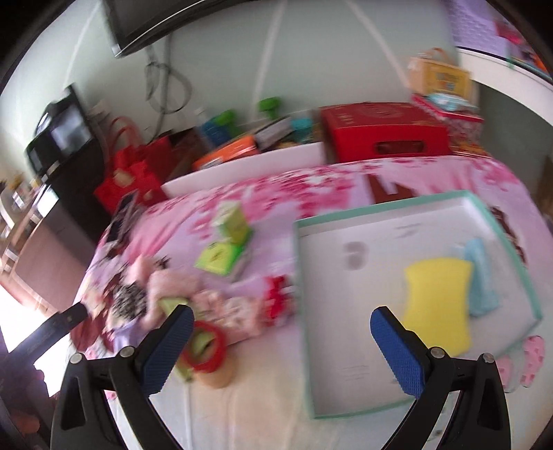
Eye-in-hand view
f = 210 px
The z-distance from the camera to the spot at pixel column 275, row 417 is 15.5cm.
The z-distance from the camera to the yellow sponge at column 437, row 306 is 14.6cm.
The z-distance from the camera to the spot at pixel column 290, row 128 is 52.0cm.
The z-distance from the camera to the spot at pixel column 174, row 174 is 54.0cm.
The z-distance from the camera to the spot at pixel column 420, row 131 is 39.0cm.
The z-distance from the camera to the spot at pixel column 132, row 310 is 23.9cm.
